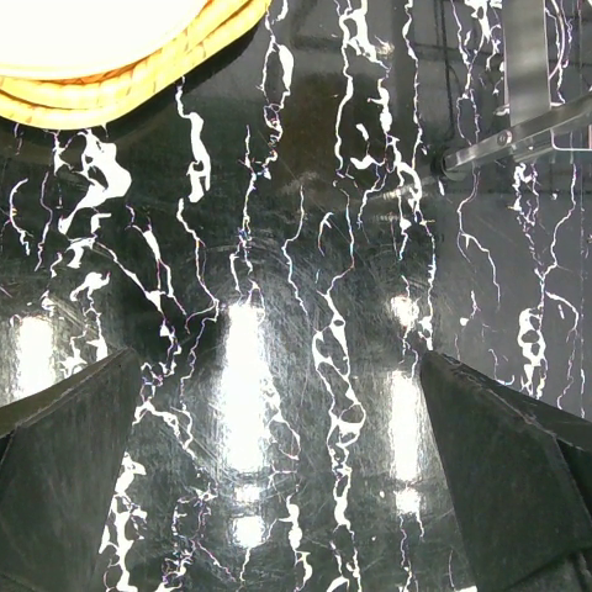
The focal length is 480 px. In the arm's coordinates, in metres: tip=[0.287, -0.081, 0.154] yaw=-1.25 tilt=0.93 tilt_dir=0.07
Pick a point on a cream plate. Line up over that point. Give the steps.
Cream plate: at (48, 40)
Going straight down, the gripper lands at: (209, 336)
Error right in the image ≈ -0.079 m
Error up in the image ≈ 0.121 m
Image right, in the arm's axes = (cos(yaw), sin(yaw)) = (cos(-1.25), sin(-1.25)) = (0.315, -0.949)
Image up, in the arm's axes = (-sin(yaw), cos(yaw)) = (0.949, 0.315)
Move = error right × image right + error up × image up = -0.079 × (0.315, -0.949) + 0.121 × (0.949, 0.315) = (0.090, 0.113) m
Target = tip + move = (0.287, -0.081) + (0.090, 0.113) = (0.377, 0.032) m
Length of the move = √(0.090² + 0.113²) = 0.144 m
Lined up before moving (within 0.02 m)? 0.144 ≥ 0.02, so no
